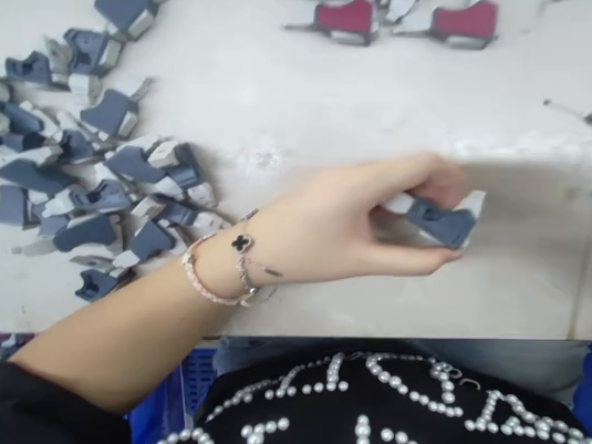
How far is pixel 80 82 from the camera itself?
8.96 inches

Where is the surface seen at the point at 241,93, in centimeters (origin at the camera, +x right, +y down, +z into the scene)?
(-3.6, -11.4, 22.5)

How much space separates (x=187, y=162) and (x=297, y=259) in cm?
11.4

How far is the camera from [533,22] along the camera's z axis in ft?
0.616

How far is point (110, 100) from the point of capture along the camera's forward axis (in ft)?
0.732

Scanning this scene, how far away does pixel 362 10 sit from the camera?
18.6 cm

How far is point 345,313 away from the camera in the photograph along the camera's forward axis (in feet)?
0.849

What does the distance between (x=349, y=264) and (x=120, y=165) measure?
174 millimetres

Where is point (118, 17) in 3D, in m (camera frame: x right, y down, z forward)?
(-0.108, -0.165, 0.205)

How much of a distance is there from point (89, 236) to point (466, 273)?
0.851 ft

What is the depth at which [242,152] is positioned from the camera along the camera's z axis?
237 mm

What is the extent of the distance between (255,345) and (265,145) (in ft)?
0.894

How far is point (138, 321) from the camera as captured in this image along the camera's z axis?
202mm

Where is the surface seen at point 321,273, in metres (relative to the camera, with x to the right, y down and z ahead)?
(0.014, 0.034, 0.178)

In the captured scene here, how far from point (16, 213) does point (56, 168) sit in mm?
49

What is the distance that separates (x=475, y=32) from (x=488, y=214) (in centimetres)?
14.7

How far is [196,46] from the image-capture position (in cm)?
22.0

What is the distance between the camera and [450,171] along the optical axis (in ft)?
0.536
